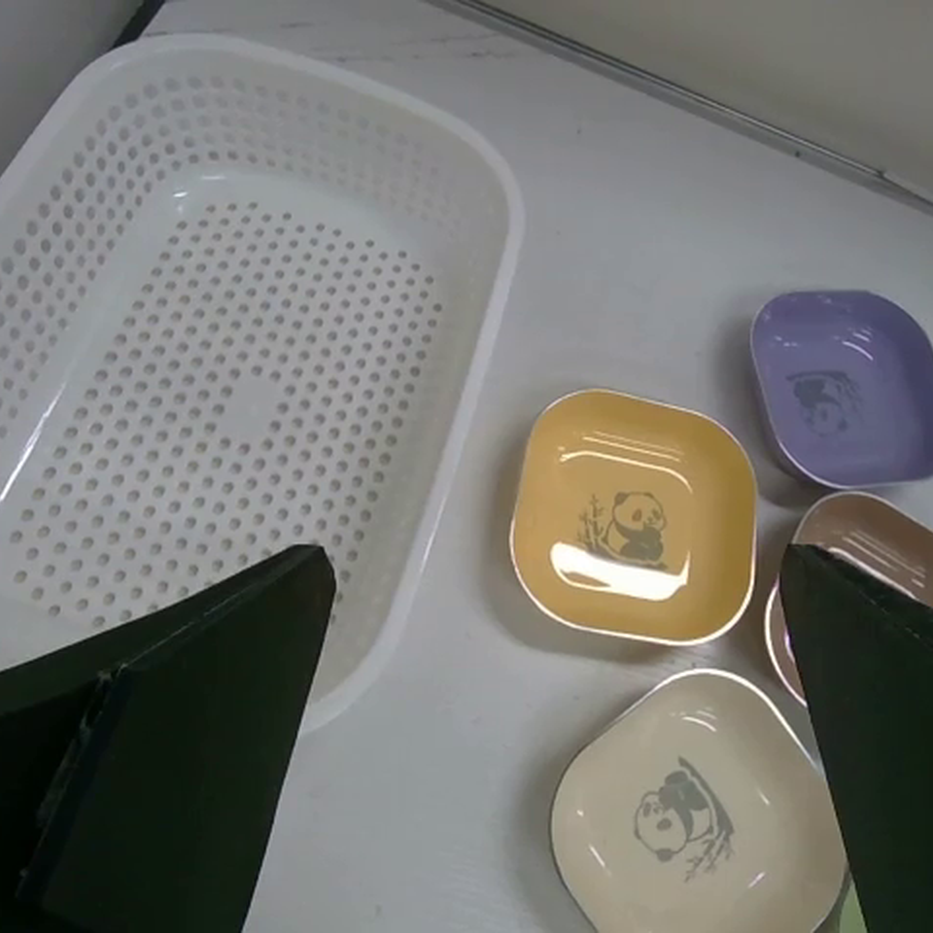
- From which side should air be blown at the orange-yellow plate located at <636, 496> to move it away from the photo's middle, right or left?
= left
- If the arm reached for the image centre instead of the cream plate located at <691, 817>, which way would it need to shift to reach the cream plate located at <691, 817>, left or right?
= right
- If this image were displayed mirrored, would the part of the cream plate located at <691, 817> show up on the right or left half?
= left
